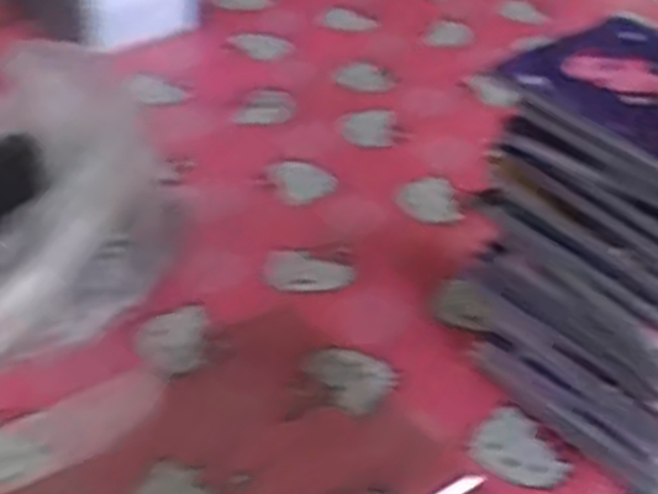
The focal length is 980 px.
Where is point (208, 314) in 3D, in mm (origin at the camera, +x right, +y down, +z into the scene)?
(-106, 59, 885)

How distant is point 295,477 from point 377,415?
8.5 cm

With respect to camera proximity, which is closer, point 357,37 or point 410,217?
point 410,217

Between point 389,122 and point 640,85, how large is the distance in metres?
0.528

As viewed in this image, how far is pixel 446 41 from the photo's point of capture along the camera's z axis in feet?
4.568

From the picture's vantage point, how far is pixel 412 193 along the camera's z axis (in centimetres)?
103.5

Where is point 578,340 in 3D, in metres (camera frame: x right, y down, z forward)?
(0.181, 0.068, 0.704)

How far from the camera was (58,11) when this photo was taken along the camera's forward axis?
1367 millimetres

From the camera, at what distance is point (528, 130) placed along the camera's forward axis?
0.662 meters

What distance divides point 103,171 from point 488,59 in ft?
2.230

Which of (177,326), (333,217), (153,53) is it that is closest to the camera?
(177,326)

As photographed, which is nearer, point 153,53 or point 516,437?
point 516,437

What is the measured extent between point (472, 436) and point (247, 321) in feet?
0.749

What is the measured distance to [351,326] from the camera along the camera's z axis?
2.863 ft

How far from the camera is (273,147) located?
1107mm

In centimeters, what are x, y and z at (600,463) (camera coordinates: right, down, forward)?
(21.0, 16.8, 75.0)

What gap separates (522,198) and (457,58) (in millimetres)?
723

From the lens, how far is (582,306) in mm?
685

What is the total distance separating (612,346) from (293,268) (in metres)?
0.355

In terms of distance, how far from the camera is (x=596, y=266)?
2.153 feet

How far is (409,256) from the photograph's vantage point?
3.122ft

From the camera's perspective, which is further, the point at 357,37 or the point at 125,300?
the point at 357,37

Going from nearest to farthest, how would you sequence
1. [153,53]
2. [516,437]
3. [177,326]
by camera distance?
[516,437], [177,326], [153,53]
